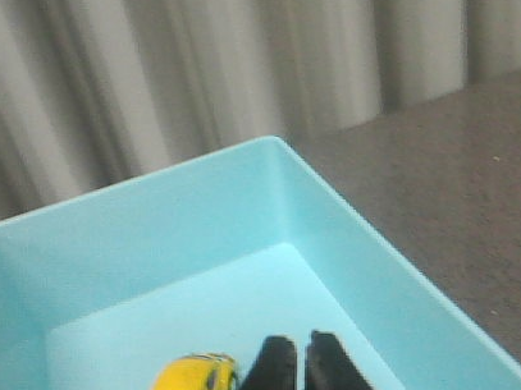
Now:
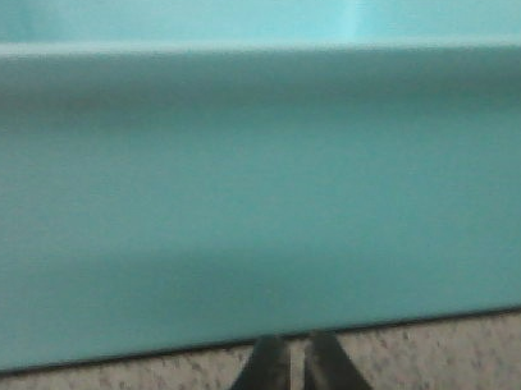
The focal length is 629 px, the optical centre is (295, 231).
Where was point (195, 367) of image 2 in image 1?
out of view
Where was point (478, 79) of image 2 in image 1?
out of view
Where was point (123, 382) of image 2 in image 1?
out of view
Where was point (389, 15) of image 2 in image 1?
[310, 238]
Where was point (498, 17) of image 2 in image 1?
[386, 295]
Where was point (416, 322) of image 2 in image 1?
out of view
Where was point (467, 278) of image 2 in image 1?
out of view
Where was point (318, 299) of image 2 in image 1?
out of view
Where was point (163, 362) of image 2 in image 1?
out of view
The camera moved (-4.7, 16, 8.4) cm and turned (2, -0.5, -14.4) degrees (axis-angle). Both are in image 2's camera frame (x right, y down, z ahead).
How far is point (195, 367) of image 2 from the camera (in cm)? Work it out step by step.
In image 1: out of view, so can't triangulate
Depth by eye ≈ 19.6 cm
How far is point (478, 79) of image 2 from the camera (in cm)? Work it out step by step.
In image 1: out of view, so can't triangulate
Depth by eye ≈ 16.2 cm
